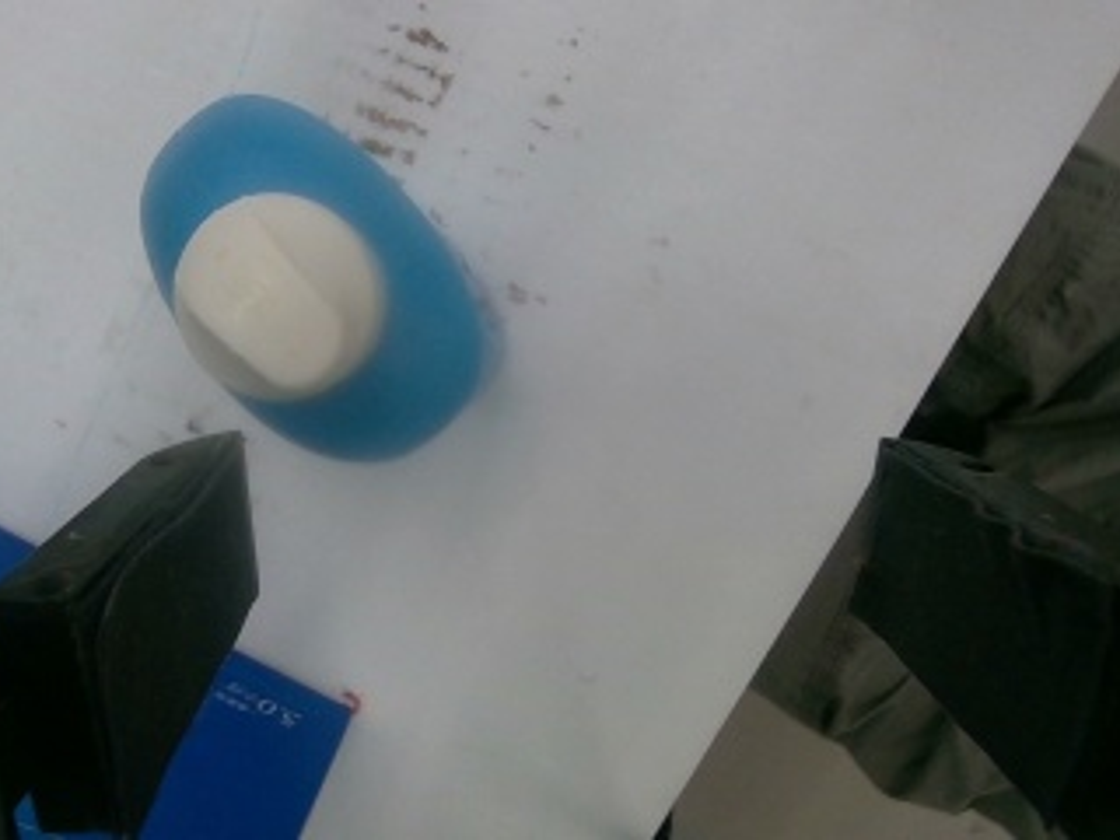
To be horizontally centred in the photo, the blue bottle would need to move right.
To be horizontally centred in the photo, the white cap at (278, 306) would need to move right.
